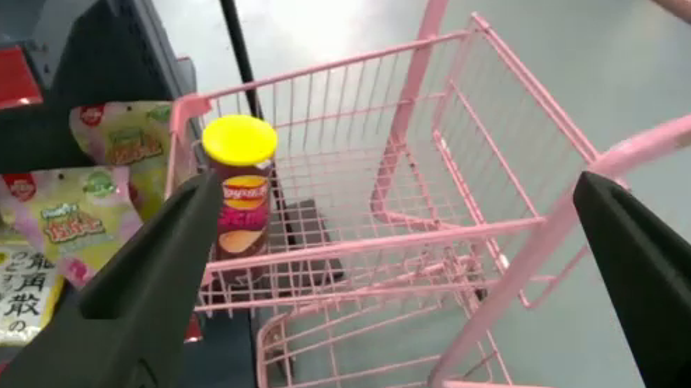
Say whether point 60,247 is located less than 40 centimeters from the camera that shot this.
No
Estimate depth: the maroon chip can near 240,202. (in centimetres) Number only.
46.3
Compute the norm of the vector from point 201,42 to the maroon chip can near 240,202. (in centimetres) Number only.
192.5
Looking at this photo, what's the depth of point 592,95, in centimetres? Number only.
192.2
